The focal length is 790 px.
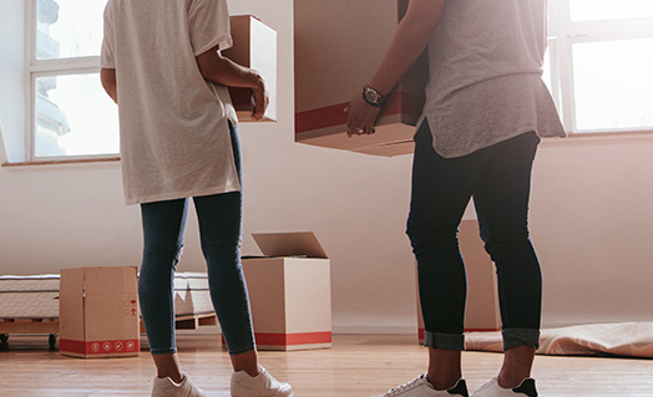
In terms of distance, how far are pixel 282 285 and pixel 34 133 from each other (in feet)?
7.39

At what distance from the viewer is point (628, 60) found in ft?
14.3

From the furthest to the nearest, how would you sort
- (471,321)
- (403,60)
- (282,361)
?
1. (471,321)
2. (282,361)
3. (403,60)

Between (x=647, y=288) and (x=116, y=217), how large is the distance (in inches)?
113

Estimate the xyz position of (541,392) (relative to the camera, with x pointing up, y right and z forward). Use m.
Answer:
(-0.47, 0.51, 1.93)

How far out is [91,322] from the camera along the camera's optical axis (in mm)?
3207

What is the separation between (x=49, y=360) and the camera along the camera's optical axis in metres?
3.11

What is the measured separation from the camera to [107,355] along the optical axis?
322 cm

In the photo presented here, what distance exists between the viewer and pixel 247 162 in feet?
13.9

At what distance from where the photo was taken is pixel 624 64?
437cm

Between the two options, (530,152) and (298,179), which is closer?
(530,152)

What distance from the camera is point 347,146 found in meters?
1.74

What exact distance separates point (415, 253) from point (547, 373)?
101 centimetres

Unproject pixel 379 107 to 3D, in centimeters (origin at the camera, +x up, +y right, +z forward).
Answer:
(18, 10, 155)

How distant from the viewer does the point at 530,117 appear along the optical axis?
4.80ft

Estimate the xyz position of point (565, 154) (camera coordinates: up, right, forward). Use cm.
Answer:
(22, 119, 408)

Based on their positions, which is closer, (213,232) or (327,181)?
(213,232)

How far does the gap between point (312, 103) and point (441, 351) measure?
0.61 m

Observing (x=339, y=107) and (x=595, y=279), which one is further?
(x=595, y=279)

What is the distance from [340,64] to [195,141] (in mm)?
371

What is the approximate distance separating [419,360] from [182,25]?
1.65 metres

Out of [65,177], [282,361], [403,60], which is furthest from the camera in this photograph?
[65,177]

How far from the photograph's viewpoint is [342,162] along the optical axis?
4.20 m
